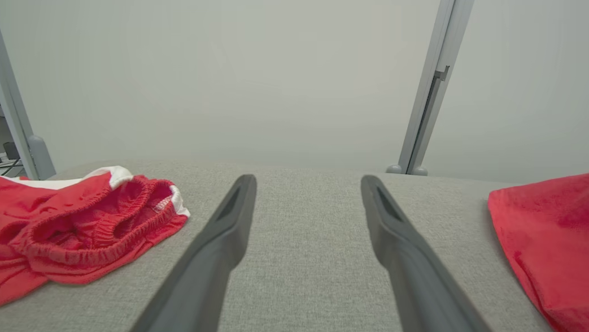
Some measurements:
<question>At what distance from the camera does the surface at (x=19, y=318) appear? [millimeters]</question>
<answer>198mm</answer>
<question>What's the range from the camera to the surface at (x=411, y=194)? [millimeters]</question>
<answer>359mm</answer>
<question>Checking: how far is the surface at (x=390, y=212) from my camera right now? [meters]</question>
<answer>0.084m</answer>
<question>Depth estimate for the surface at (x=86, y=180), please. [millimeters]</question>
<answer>286mm</answer>
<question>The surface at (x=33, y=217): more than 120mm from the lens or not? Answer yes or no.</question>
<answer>Yes</answer>
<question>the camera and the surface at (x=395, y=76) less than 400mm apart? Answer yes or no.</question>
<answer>No</answer>
